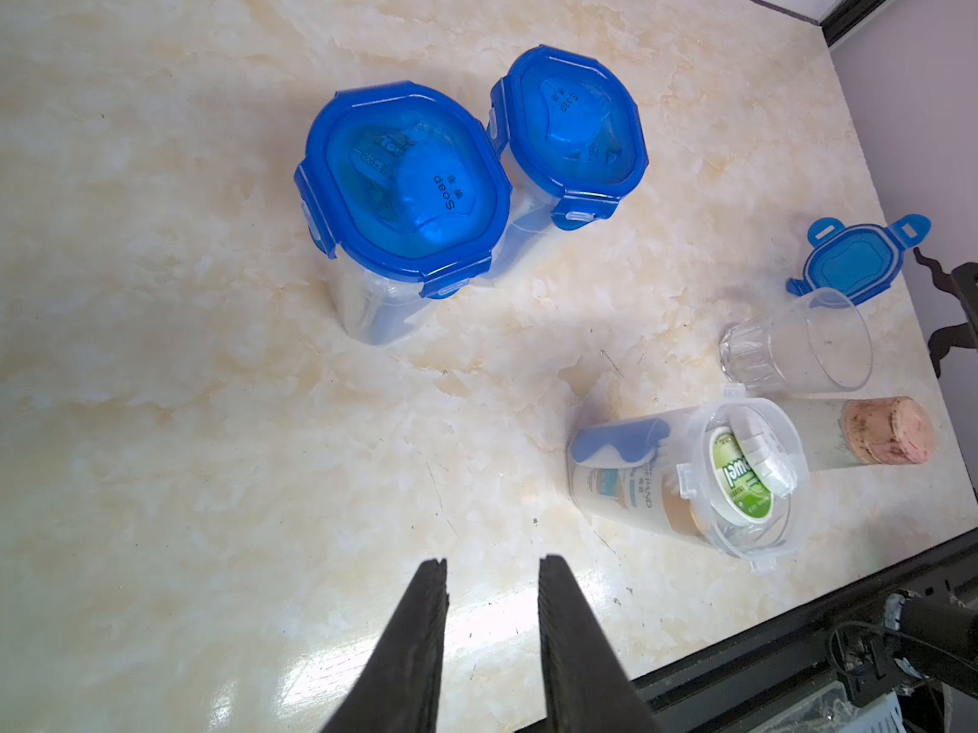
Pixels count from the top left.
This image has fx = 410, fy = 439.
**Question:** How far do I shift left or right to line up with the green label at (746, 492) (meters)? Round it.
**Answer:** 0.13 m right, more or less.

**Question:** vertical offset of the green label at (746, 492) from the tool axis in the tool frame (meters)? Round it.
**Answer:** Go 0.06 m down.

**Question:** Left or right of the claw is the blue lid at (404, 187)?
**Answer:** That's left.

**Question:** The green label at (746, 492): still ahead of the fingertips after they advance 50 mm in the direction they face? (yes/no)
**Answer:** yes

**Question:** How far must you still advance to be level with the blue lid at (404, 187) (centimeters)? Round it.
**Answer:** 11 cm along the approach axis.

